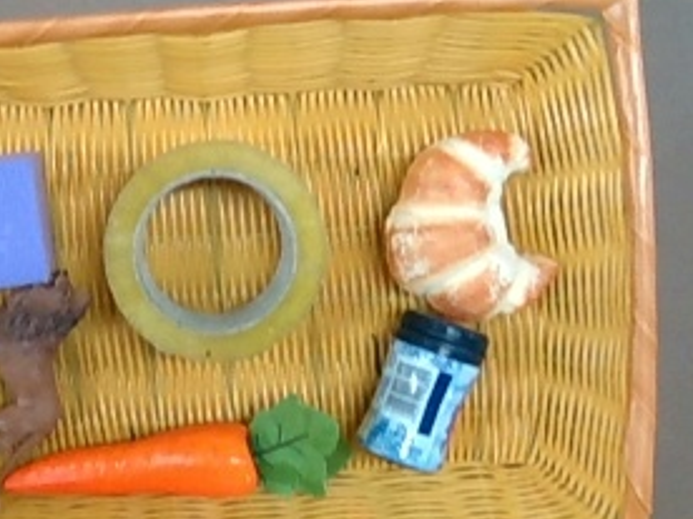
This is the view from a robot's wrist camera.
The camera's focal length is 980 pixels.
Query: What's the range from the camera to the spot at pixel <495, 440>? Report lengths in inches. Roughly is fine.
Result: 22 inches.
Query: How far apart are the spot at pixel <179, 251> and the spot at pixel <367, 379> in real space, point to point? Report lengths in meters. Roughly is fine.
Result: 0.13 meters.
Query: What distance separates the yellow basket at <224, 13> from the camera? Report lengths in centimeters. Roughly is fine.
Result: 46 centimeters.
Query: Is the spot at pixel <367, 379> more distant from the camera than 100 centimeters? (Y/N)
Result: N.
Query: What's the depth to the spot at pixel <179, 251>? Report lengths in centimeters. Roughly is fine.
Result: 53 centimeters.
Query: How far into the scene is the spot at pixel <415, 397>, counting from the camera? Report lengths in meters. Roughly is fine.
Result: 0.51 meters.
